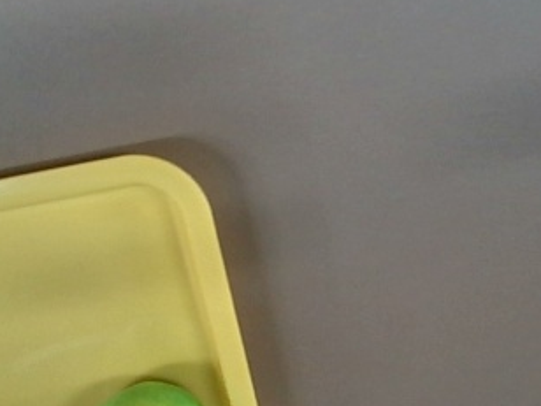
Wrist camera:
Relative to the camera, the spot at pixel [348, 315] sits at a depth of 39.5 cm.
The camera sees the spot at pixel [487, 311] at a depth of 39.5 cm.
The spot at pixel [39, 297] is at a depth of 38.5 cm.
